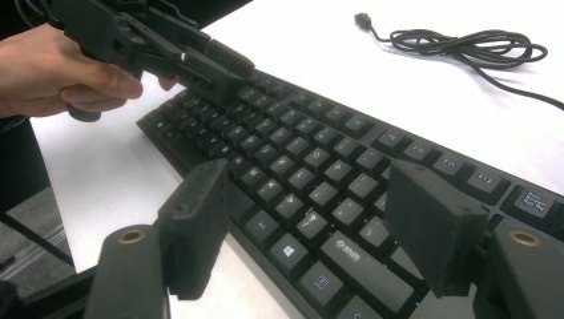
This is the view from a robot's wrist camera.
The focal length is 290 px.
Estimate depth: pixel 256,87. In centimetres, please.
About 28.1 centimetres

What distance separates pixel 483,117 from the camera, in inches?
About 8.3 inches

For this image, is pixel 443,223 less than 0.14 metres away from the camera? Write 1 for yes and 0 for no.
1

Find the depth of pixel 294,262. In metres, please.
About 0.149 metres

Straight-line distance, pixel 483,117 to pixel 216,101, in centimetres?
About 19.5 centimetres

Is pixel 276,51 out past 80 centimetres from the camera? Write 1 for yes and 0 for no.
0

